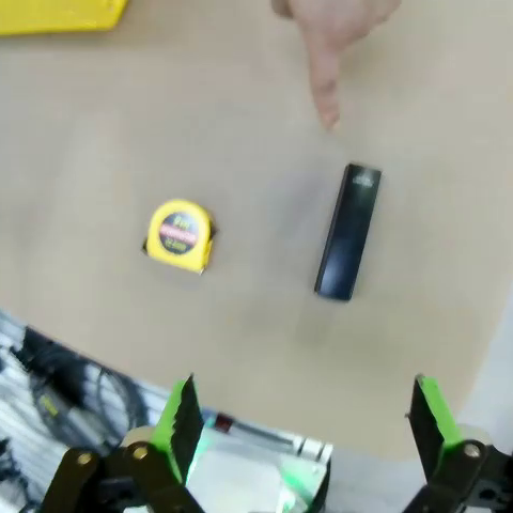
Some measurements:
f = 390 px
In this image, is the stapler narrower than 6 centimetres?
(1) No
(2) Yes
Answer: 2
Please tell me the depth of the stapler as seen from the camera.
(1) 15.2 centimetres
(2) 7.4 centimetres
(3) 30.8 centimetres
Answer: 3
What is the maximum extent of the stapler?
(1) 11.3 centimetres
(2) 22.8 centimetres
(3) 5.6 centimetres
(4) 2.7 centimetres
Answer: 1
